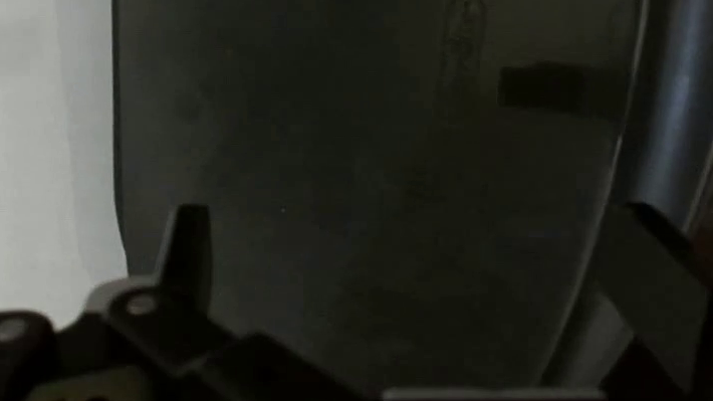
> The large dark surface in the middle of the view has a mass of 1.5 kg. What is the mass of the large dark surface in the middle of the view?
1.5 kg
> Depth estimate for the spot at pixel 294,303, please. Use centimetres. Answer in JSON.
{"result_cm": 32.7}
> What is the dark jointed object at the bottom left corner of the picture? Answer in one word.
gripper
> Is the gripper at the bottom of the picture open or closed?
open
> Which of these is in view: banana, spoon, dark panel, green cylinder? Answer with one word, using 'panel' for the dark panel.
panel
